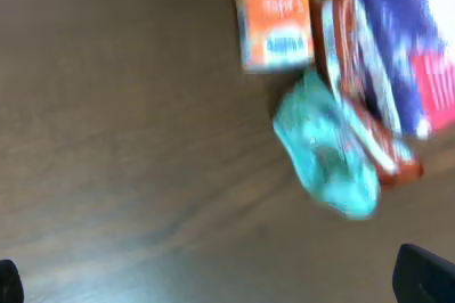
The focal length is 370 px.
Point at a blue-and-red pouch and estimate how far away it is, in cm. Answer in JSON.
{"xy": [453, 39], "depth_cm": 25.8}
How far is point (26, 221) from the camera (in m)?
0.287
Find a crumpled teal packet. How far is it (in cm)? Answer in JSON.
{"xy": [327, 157], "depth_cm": 28.5}
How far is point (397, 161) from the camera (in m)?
0.286
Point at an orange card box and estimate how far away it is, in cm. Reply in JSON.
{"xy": [273, 15], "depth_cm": 27.7}
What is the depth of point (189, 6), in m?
0.301
